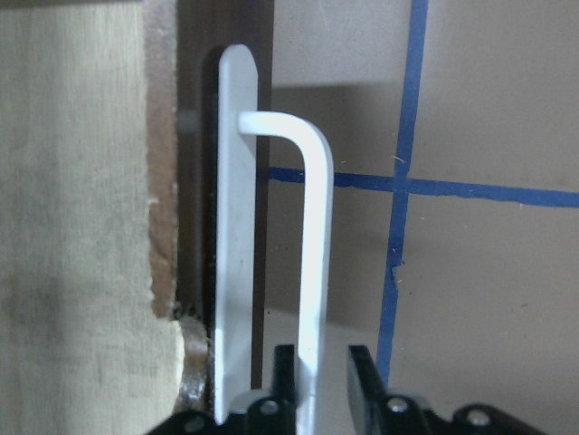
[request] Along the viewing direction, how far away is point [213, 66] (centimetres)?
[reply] 13.0 cm, roughly.
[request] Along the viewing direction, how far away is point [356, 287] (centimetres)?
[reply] 29.2 cm, roughly.
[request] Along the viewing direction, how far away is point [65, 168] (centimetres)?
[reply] 20.2 cm, roughly.
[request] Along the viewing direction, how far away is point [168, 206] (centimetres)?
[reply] 12.1 cm, roughly.
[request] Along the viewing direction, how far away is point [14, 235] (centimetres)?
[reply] 22.0 cm, roughly.
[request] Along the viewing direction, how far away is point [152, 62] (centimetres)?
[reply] 11.6 cm, roughly.
